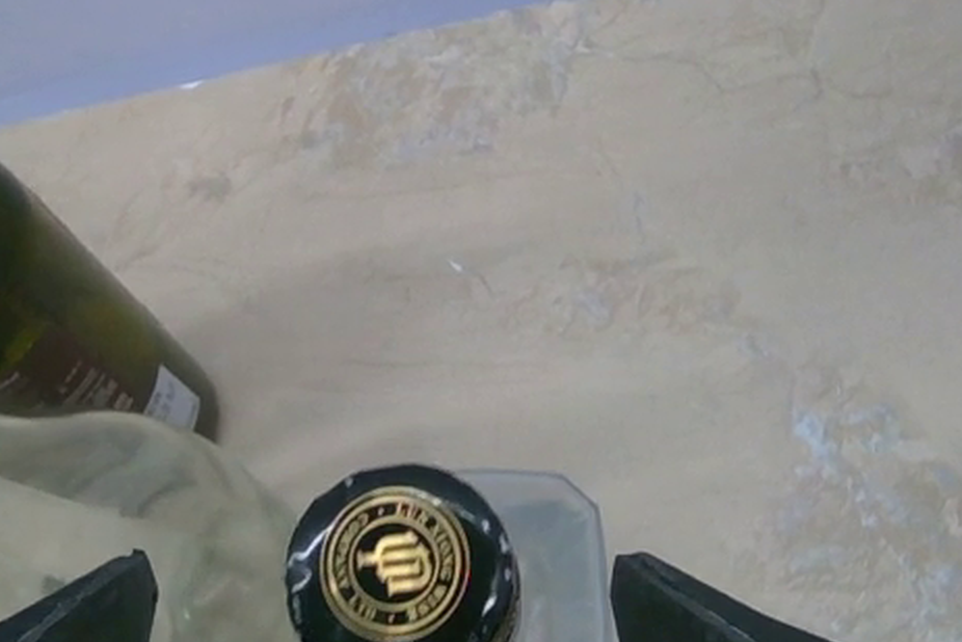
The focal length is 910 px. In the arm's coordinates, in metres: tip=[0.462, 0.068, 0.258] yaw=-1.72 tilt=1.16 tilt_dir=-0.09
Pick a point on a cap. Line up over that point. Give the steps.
Cap: at (402, 576)
Where the gripper would land: (381, 569)
Offset right in the picture: about 0.009 m
Offset up in the picture: about -0.008 m
Picture right, in the arm's axes = (cos(yaw), sin(yaw)) = (cos(-1.72), sin(-1.72)) = (-0.149, -0.989)
Picture up, in the arm's axes = (-sin(yaw), cos(yaw)) = (0.989, -0.149)
Move = offset right * picture right + offset up * picture up = 0.009 * (-0.149, -0.989) + (-0.008) * (0.989, -0.149) = (-0.009, -0.008) m
Target = tip + move = (0.462, 0.068) + (-0.009, -0.008) = (0.453, 0.060) m
Length of the move = sqrt((-0.009)^2 + (-0.008)^2) = 0.012 m
Lined up before moving (within 0.02 m)? 0.012 < 0.02, so yes
